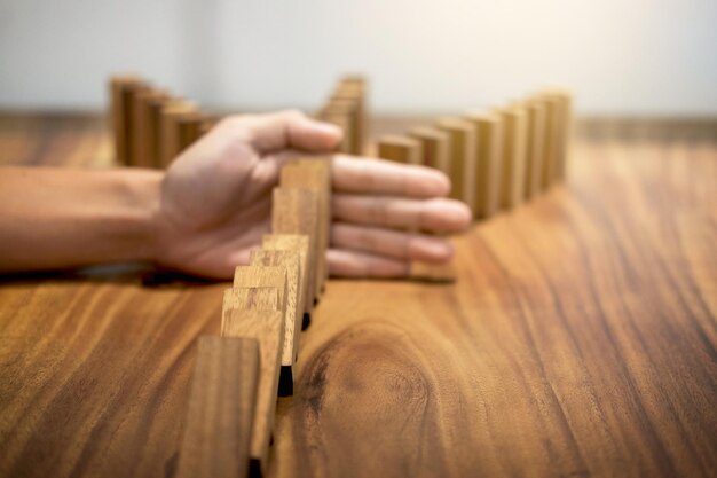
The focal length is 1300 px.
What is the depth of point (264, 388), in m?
0.529
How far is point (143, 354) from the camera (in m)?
0.608
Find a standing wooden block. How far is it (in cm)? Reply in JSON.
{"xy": [323, 192], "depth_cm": 69.9}
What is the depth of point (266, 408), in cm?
52.1
